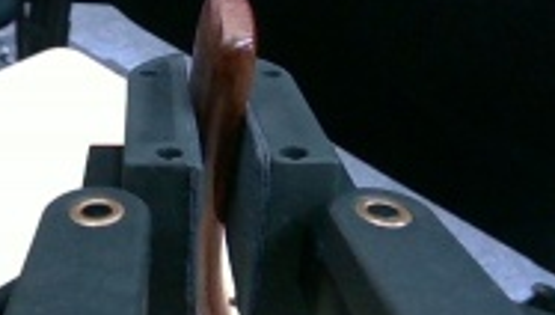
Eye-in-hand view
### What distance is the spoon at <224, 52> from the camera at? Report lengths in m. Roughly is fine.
0.09

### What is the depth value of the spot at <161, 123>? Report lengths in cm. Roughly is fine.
9

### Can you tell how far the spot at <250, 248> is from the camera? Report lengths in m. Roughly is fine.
0.09

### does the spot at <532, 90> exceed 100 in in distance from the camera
No.

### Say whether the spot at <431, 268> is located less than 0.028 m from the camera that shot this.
No.

